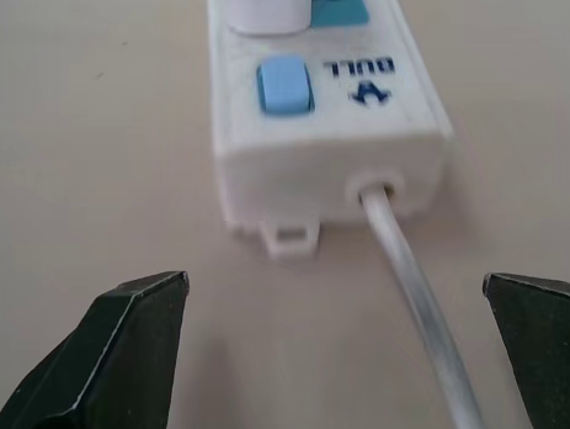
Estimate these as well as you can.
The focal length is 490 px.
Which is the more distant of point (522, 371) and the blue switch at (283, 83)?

the blue switch at (283, 83)

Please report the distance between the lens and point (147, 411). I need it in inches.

3 in

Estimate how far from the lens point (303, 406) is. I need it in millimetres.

110 mm

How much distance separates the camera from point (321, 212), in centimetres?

13 cm

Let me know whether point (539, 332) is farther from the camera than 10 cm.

no

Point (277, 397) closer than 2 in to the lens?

no

